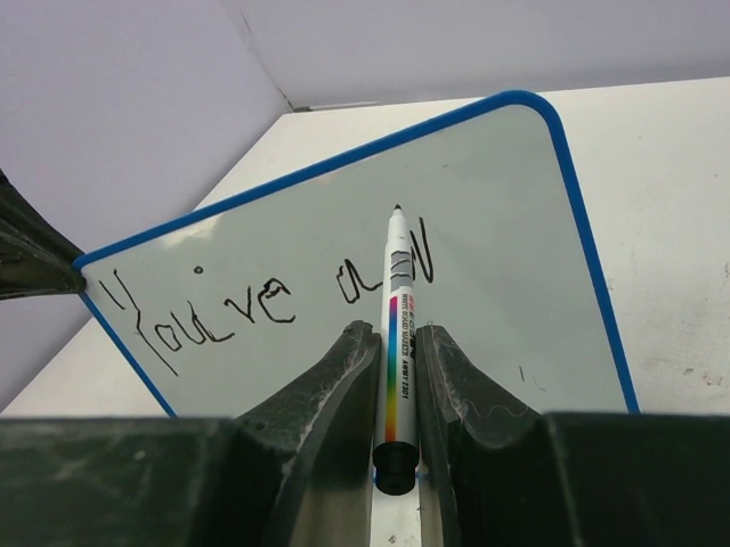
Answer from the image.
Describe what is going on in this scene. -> A dark gripper is in front of a small whiteboard, which has handwriting in dark ink on it. The board is tilted in view and lies in front of a pale wall, with another dark object touching its left corner.
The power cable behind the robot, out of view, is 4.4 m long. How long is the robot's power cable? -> The power cable is 4.4 m long.
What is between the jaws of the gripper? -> A white marker pen
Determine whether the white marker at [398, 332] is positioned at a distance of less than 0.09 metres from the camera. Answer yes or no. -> no
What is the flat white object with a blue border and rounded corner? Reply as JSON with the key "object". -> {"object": "whiteboard"}
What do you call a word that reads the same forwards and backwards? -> A palindrome
